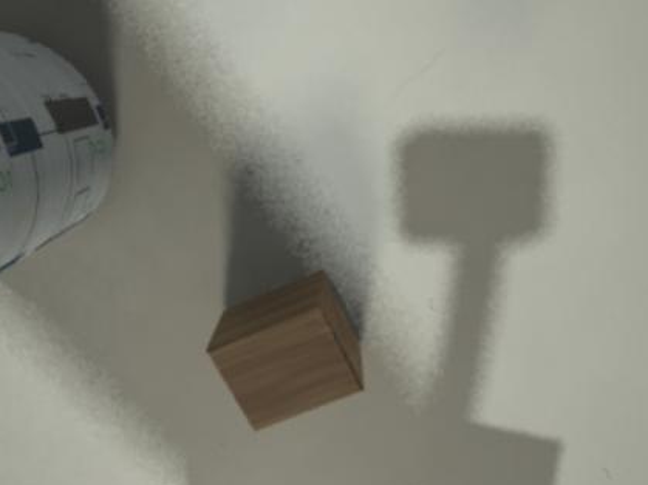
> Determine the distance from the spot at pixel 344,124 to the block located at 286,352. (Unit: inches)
3.0 in.
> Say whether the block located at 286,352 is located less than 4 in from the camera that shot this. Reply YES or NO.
NO.
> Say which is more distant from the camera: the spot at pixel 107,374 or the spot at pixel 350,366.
The spot at pixel 107,374.
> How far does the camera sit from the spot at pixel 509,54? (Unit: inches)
6.5 in.
